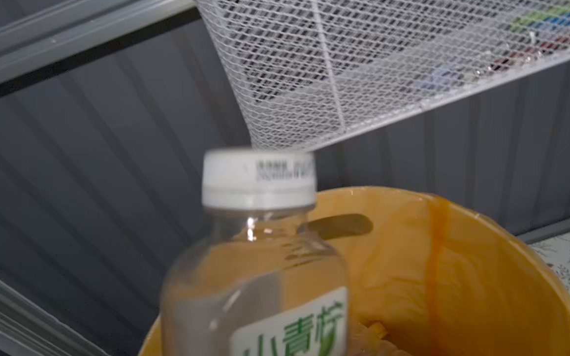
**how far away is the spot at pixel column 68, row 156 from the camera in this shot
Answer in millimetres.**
around 367 mm

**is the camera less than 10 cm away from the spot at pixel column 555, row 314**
no

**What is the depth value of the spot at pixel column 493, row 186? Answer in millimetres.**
around 468 mm

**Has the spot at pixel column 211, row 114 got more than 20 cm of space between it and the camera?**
yes

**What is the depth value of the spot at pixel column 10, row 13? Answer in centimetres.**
around 28.8 cm

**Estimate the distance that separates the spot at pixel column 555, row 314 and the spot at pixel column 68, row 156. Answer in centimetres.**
around 43.2 cm

